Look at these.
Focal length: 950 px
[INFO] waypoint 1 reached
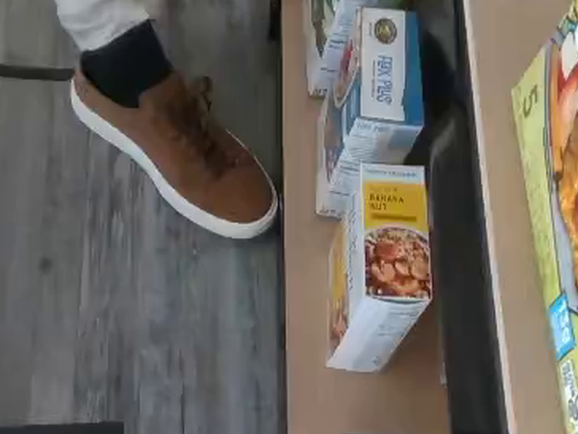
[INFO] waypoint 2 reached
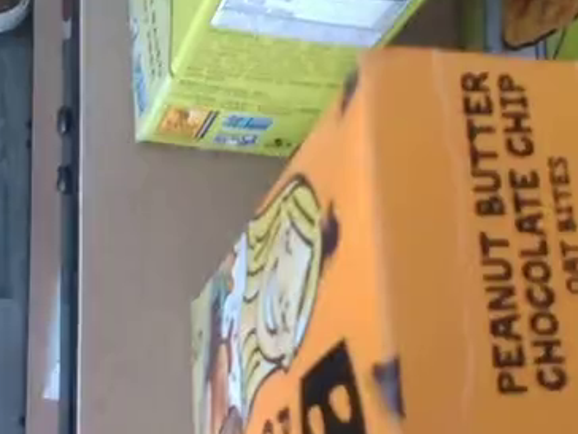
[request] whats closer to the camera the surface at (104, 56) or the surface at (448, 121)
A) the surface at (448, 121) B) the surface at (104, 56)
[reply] A
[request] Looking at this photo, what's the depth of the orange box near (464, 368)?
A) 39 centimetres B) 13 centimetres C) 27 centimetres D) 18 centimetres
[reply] B
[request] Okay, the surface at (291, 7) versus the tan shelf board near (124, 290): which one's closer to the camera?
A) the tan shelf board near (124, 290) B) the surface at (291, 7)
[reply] B
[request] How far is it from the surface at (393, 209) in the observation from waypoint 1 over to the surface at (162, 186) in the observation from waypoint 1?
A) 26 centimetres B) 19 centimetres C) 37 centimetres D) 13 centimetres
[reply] C
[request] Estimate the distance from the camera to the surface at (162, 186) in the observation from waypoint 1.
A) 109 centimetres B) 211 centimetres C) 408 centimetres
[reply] A
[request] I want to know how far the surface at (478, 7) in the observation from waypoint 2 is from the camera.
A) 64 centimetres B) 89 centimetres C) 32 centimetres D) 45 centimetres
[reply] C
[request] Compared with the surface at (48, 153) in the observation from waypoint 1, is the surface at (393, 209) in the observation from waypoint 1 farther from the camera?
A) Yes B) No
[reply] B
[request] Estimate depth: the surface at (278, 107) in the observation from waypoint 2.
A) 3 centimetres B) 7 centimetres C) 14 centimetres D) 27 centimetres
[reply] D
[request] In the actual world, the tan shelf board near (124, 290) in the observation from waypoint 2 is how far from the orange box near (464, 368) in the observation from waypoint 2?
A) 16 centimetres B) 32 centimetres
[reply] A
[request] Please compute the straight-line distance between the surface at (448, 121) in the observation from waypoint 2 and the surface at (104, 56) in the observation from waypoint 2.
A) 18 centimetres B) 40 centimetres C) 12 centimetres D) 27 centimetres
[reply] A
